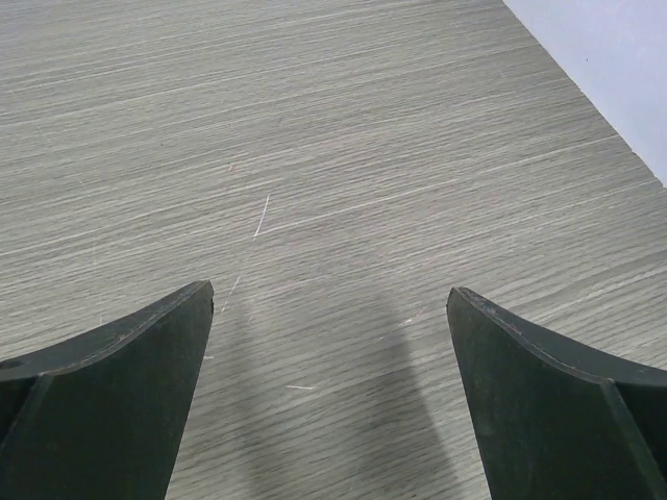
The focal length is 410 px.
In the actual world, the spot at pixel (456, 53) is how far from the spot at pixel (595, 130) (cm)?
Approximately 11.2cm.
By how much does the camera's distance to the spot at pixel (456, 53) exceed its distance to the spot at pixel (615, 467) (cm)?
Approximately 24.1cm.
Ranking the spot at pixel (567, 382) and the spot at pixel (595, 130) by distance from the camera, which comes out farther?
The spot at pixel (595, 130).
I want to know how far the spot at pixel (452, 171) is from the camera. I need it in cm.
Approximately 24.8cm.
